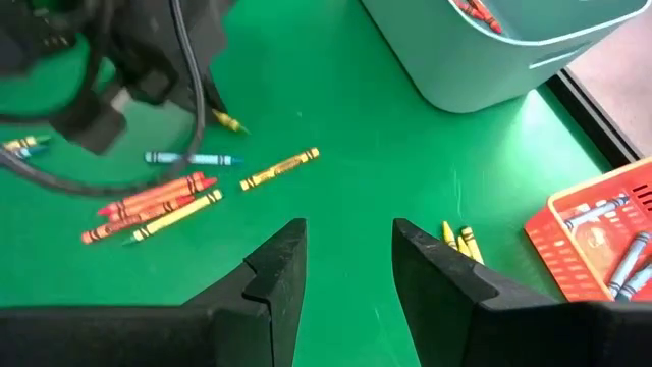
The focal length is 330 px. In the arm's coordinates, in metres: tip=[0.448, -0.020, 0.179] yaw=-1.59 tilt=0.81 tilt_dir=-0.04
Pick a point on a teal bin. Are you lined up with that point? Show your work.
Teal bin: at (474, 67)
Going straight down, the gripper lands at: (330, 297)
Error right in the picture ~ 0.115 m
Error up in the picture ~ 0.172 m
Picture right, in the arm's axes = (cos(yaw), sin(yaw)) = (cos(-1.59), sin(-1.59)) = (-0.019, -1.000)
Picture up, in the arm's axes = (-sin(yaw), cos(yaw)) = (1.000, -0.019)
Move = error right * picture right + error up * picture up = 0.115 * (-0.019, -1.000) + 0.172 * (1.000, -0.019) = (0.170, -0.118) m
Goal = tip + move = (0.448, -0.020) + (0.170, -0.118) = (0.618, -0.138) m
Length of the move = sqrt(0.170**2 + (-0.118)**2) = 0.207 m
Lined up (within 0.02 m)? 0.207 >= 0.02, so no
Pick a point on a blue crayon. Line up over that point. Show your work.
Blue crayon: at (639, 243)
Going straight down, the gripper lands at: (330, 297)
Error right in the picture ~ 0.284 m
Error up in the picture ~ 0.050 m
Picture right, in the arm's axes = (cos(yaw), sin(yaw)) = (cos(-1.59), sin(-1.59)) = (-0.019, -1.000)
Picture up, in the arm's axes = (-sin(yaw), cos(yaw)) = (1.000, -0.019)
Move = error right * picture right + error up * picture up = 0.284 * (-0.019, -1.000) + 0.050 * (1.000, -0.019) = (0.045, -0.285) m
Goal = tip + move = (0.448, -0.020) + (0.045, -0.285) = (0.493, -0.305) m
Length of the move = sqrt(0.045**2 + (-0.285)**2) = 0.289 m
Lined up before the move (within 0.02 m)? 0.289 >= 0.02, so no
